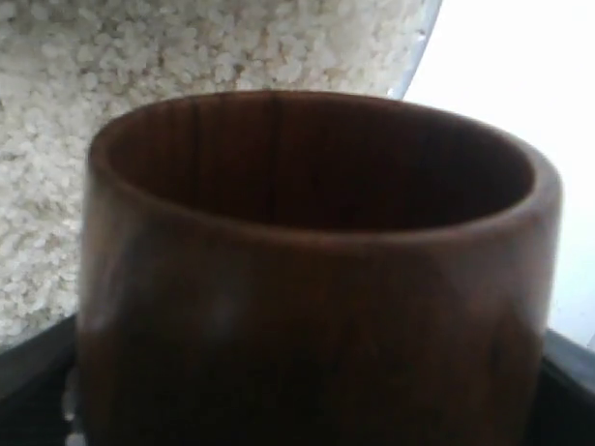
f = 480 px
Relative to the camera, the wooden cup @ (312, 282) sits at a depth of 2.2 inches.
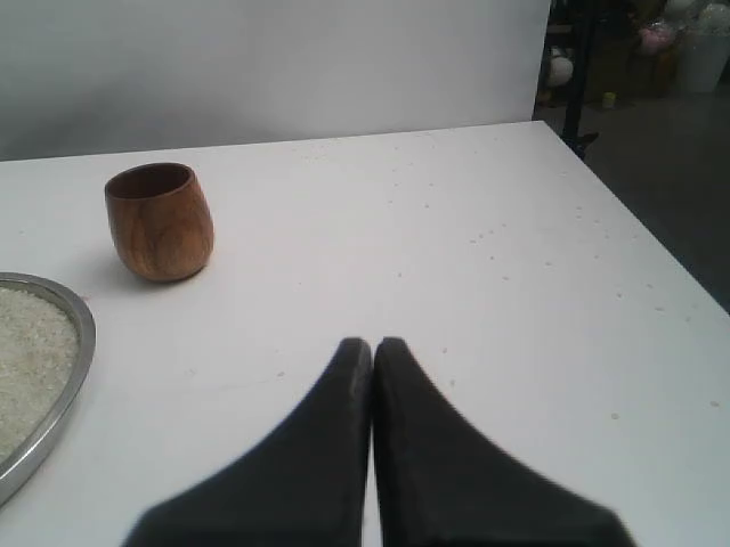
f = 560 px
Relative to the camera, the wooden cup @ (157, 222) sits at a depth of 16.2 inches.
